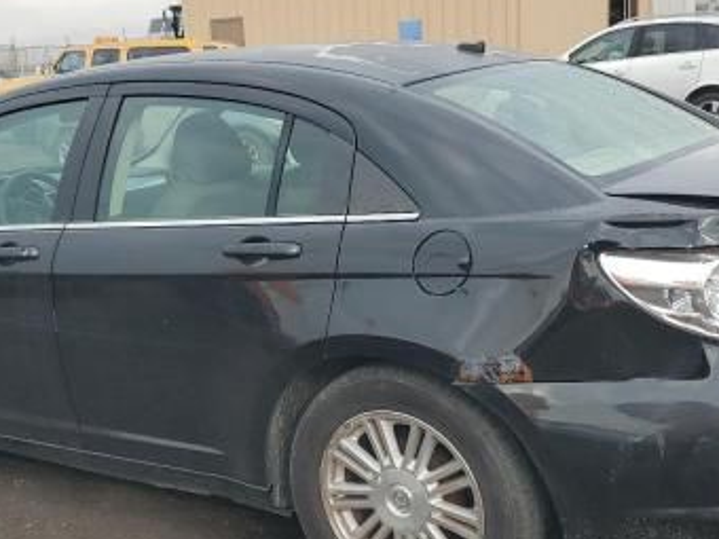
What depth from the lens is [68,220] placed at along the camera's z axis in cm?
352

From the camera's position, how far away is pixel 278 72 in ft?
10.7

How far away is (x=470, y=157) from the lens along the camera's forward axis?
2.90 meters

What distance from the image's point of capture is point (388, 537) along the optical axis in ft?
9.90

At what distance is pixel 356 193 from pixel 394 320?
39 centimetres

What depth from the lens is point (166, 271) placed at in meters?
3.22

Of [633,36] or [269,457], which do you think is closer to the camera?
[269,457]

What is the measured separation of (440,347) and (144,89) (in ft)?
4.51

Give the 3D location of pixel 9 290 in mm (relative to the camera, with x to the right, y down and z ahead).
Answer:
(-1161, 69, 3606)

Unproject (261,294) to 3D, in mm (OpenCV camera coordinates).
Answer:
(-273, 71, 3051)

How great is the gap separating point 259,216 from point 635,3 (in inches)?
911

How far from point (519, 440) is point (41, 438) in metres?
1.78

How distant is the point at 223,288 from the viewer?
3112 mm

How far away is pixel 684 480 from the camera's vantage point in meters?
2.57

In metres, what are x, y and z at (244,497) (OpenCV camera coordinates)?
(-0.35, 0.69, 3.30)

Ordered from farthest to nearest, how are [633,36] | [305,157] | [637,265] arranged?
[633,36]
[305,157]
[637,265]

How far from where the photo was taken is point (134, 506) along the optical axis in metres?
3.89

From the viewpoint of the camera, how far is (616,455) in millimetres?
2602

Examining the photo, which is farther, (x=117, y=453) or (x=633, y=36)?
(x=633, y=36)

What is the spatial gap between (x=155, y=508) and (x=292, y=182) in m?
1.44

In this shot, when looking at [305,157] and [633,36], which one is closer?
[305,157]

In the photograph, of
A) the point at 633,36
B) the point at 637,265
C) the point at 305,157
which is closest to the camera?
the point at 637,265

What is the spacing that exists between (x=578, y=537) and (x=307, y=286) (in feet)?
3.12
